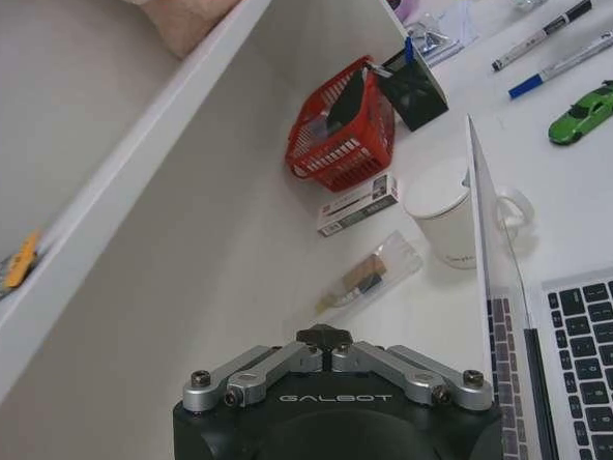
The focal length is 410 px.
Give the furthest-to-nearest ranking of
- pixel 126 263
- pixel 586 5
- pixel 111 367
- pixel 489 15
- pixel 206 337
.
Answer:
pixel 489 15
pixel 586 5
pixel 206 337
pixel 126 263
pixel 111 367

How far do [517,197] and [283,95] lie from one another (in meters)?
0.572

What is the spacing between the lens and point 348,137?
0.654 meters

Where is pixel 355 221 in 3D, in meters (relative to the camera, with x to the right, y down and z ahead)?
(0.079, -0.014, 0.668)

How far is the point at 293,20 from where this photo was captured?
776 millimetres

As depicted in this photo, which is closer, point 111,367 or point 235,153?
point 111,367

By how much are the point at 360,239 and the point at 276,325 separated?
18.3 cm

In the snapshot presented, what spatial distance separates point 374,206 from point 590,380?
381mm

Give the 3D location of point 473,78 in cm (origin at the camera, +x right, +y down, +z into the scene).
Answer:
(28.2, -25.6, 69.7)

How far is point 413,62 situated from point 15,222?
583 mm

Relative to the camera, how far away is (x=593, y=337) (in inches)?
12.90

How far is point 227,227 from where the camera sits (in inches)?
23.65

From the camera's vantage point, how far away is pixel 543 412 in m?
0.306

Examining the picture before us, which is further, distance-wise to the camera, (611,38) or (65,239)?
(611,38)

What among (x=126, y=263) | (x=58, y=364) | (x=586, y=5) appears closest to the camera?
(x=58, y=364)

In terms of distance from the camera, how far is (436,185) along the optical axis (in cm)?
43.6

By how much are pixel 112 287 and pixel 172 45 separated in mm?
347

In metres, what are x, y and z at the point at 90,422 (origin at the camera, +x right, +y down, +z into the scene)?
(-0.206, 0.183, 0.378)

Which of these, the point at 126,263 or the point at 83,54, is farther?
the point at 83,54

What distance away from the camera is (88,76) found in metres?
0.513

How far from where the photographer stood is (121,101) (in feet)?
1.764

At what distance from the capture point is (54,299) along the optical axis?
179 mm

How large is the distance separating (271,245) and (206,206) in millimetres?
129
